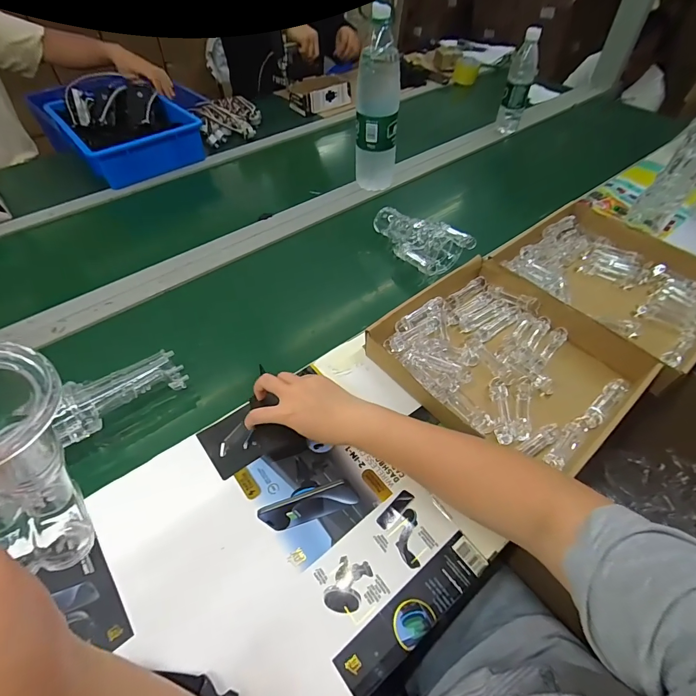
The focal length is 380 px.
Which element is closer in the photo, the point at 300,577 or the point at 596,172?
the point at 300,577

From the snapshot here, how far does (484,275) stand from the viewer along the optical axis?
66.5 cm

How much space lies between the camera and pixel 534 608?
48.9 cm

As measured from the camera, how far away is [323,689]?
13.58 inches

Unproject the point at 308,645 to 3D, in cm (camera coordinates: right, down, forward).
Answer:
(-3.8, 28.7, 36.6)

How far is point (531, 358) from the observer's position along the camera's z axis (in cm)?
56.0

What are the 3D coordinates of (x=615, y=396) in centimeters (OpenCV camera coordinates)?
(36.4, 6.6, 51.5)

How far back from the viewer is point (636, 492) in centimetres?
80.5

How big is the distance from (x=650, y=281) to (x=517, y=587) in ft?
1.83

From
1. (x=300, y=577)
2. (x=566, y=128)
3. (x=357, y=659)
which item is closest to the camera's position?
(x=357, y=659)

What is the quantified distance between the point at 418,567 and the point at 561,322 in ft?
1.38

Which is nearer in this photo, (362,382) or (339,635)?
(339,635)

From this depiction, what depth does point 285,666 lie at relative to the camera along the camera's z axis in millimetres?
357

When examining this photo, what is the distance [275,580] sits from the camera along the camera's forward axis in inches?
15.66

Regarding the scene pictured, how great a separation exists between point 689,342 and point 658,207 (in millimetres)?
294

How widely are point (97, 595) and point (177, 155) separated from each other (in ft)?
3.12

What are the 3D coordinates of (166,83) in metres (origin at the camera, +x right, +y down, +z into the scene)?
(-0.529, -0.768, 1.103)

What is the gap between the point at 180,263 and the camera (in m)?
0.75

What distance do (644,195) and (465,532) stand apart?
72.9 centimetres

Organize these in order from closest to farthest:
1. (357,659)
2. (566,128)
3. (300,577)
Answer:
(357,659), (300,577), (566,128)

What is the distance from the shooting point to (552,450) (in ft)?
1.54

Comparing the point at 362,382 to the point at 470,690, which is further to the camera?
the point at 362,382

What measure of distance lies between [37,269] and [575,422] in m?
1.14
